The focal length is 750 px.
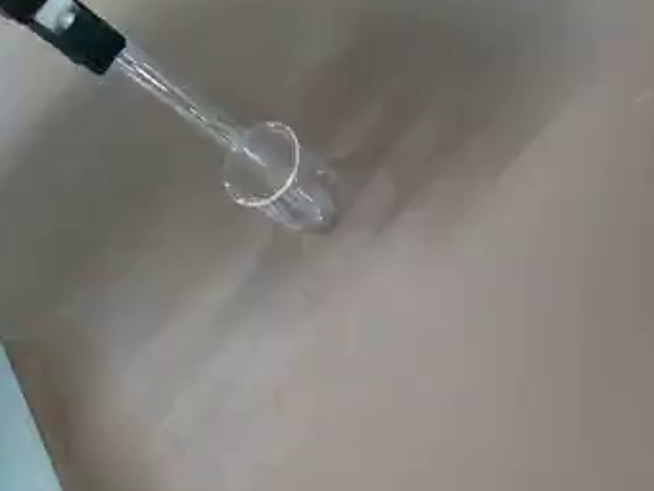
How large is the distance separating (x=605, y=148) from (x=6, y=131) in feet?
1.505

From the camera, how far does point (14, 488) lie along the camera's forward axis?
0.441 metres

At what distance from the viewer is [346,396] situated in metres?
0.410

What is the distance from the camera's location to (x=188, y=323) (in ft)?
1.554

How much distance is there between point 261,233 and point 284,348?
7.6 centimetres

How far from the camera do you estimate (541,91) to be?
408mm

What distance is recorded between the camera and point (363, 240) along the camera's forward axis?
43.3cm

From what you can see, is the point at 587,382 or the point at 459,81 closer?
the point at 587,382

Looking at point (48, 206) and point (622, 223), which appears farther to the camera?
point (48, 206)

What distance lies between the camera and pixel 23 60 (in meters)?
0.624

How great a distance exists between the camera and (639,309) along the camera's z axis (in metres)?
0.351

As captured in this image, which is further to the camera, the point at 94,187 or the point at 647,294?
the point at 94,187

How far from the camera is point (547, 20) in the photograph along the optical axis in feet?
1.373

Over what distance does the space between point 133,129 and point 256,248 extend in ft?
0.489

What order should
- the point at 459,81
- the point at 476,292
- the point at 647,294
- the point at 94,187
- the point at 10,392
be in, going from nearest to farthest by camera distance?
1. the point at 647,294
2. the point at 476,292
3. the point at 459,81
4. the point at 10,392
5. the point at 94,187

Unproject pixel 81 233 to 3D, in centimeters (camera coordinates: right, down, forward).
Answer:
(-17.1, -0.9, 53.9)

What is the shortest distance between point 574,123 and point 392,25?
13.8cm

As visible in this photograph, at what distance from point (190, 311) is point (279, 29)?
0.198 metres

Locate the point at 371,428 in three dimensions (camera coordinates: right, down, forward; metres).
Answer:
(0.024, 0.099, 0.399)

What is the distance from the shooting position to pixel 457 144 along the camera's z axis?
1.388 feet

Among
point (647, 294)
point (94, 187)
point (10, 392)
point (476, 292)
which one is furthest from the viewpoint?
point (94, 187)

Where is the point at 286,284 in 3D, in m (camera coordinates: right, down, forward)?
(-0.023, 0.024, 0.449)

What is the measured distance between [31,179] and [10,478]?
232mm
